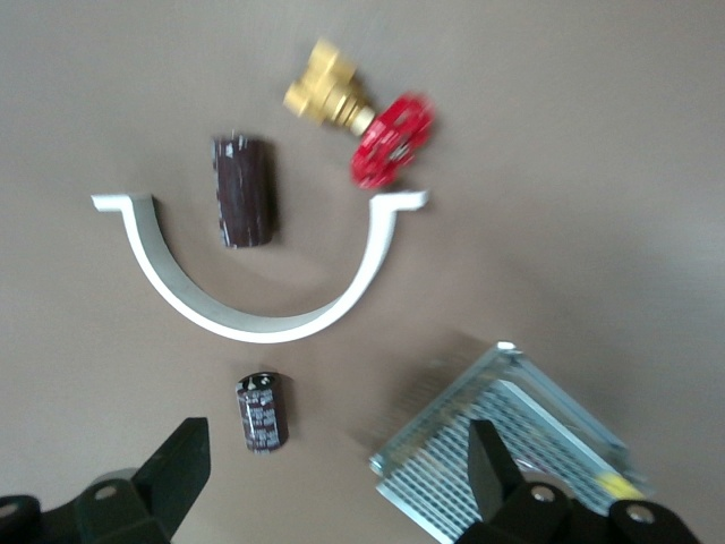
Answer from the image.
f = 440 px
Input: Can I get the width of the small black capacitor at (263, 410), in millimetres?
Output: Looks like 27 millimetres.
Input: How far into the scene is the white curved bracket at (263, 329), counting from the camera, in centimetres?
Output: 27.5 centimetres or so.
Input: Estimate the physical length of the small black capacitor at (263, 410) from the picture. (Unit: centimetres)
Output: 5.1 centimetres.
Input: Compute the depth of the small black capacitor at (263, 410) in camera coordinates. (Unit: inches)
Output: 11.1 inches, roughly.
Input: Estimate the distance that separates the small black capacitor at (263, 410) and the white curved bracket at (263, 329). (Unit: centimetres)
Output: That's roughly 5.4 centimetres.
